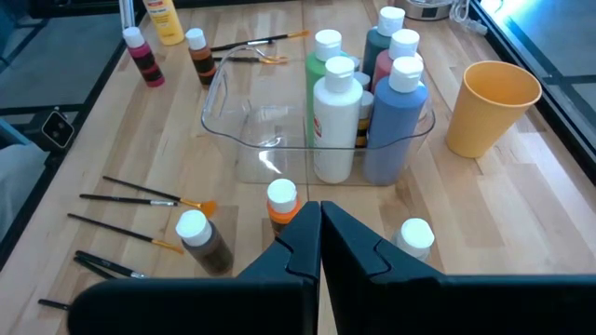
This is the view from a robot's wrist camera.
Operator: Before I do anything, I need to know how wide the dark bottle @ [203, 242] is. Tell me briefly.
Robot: 3.1 cm
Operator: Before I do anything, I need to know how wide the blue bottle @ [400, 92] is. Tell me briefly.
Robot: 4.4 cm
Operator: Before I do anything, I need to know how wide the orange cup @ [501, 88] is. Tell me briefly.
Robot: 7.6 cm
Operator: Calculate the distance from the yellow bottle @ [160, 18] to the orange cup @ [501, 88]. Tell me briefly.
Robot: Somewhere around 59.4 cm.
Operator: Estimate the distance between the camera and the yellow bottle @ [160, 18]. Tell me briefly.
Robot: Roughly 58.0 cm.
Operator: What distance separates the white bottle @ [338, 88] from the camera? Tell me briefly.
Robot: That's 28.0 cm.
